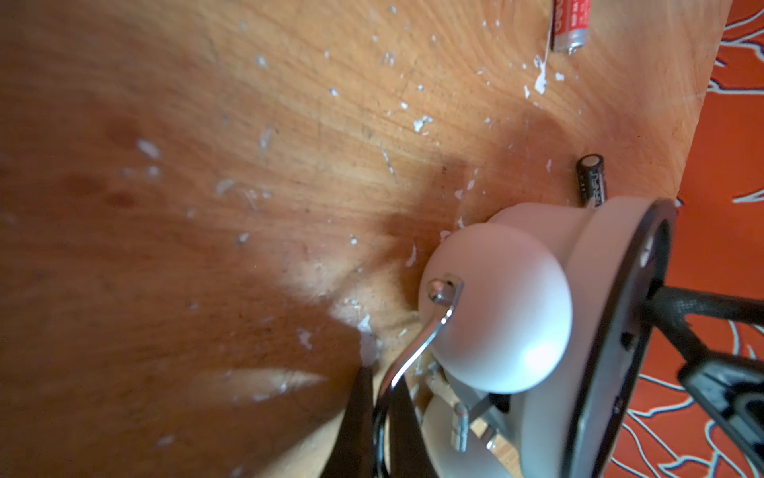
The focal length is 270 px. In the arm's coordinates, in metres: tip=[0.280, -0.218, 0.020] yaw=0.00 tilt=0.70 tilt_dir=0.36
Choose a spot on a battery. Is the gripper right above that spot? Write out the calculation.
Battery: pixel (590, 166)
Spot straight below the gripper: (378, 374)
Error right in the picture ≈ 0.159 m
Error up in the picture ≈ 0.068 m
Picture right, in the arm's axes = (cos(yaw), sin(yaw)) = (cos(0.00), sin(0.00)) = (1.000, 0.000)
Picture up, in the arm's axes = (-sin(yaw), cos(yaw)) = (0.000, 1.000)
Move = error right · picture right + error up · picture up = 0.159 · (1.000, 0.000) + 0.068 · (0.000, 1.000) = (0.159, 0.068) m
New position = tip + move = (0.280, -0.218) + (0.159, 0.068) = (0.439, -0.150) m
Length of the move = √(0.159² + 0.068²) = 0.173 m
Lined up (within 0.02 m)? 0.173 ≥ 0.02, so no
